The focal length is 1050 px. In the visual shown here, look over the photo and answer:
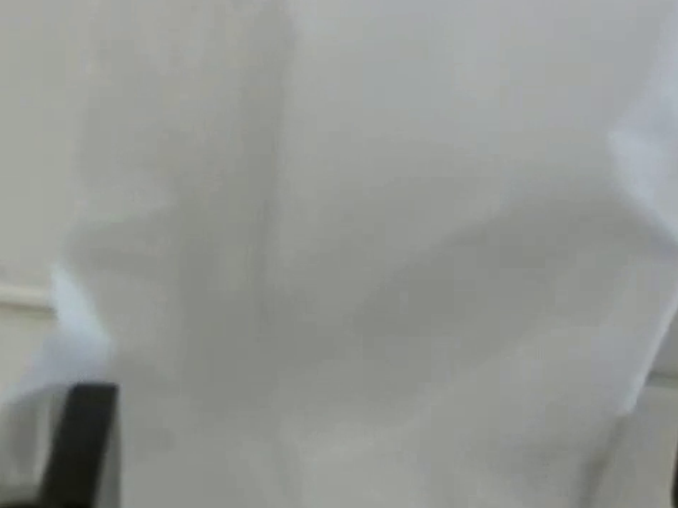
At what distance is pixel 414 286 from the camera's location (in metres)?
0.17

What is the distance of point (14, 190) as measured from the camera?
6.86 inches

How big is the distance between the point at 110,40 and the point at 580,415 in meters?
0.10

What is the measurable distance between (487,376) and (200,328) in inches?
1.88

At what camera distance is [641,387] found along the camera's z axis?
178 mm

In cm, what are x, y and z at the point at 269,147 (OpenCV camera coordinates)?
(-1.2, -1.7, 17.2)

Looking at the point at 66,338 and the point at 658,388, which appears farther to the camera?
the point at 658,388

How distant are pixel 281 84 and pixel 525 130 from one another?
0.04m

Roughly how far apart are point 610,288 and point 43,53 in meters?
0.10

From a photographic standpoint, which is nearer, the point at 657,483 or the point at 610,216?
the point at 610,216

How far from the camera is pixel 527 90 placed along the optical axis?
0.17m

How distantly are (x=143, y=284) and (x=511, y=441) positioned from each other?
0.07 metres

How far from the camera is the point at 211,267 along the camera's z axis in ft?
0.56

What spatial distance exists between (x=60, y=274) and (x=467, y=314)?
67 millimetres

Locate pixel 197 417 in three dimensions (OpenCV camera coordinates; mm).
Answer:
(-24, 27, 172)

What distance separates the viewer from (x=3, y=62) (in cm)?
17.1

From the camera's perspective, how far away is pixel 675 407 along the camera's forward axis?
0.618ft

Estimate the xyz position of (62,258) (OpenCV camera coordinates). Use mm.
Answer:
(-46, 1, 170)

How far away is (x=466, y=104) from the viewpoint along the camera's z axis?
171 millimetres

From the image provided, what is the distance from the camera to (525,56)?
0.557 feet
